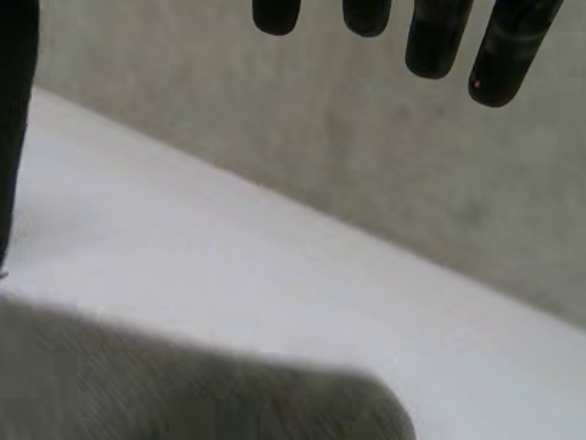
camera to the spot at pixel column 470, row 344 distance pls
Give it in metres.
approx. 0.478 metres
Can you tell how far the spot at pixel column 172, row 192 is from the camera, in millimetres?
approx. 602 millimetres
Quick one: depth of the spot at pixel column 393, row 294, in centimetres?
approx. 52.9 centimetres
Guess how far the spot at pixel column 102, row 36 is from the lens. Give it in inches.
approx. 32.2 inches
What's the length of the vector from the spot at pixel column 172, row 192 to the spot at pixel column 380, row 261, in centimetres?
approx. 23.5 centimetres
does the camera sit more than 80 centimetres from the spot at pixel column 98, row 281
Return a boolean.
false
